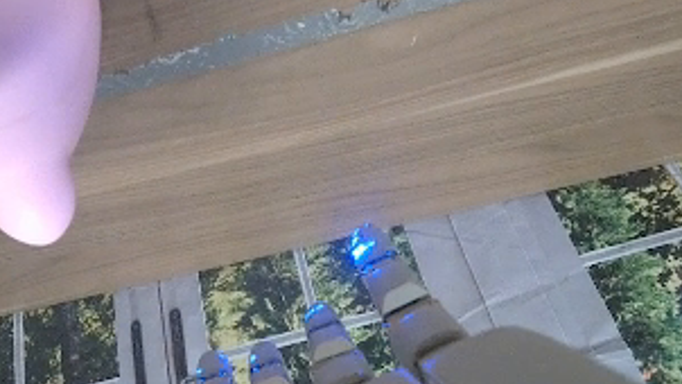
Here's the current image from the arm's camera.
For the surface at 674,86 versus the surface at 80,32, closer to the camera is the surface at 80,32.
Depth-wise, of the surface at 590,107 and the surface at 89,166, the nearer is the surface at 89,166.
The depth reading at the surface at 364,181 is 18.6in.
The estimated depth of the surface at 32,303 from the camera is 19.5in.
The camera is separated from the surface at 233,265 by 21.0in.
